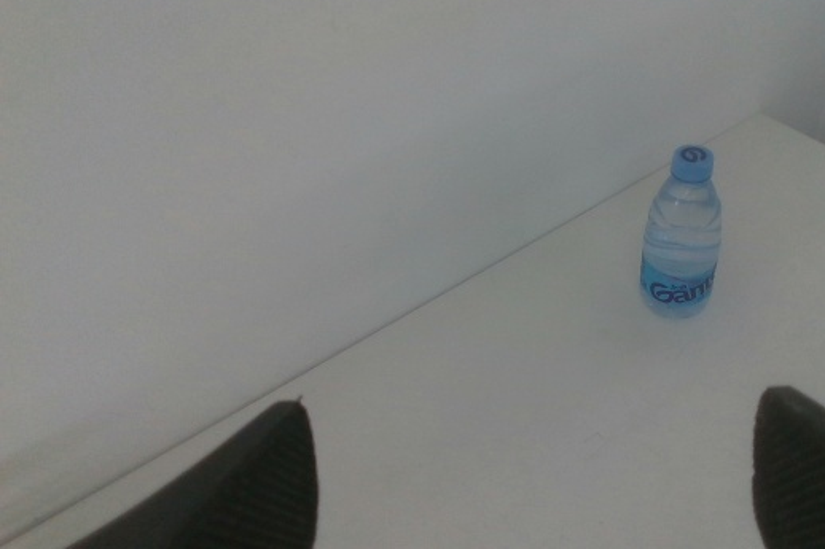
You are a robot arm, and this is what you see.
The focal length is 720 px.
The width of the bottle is 5.9 centimetres.
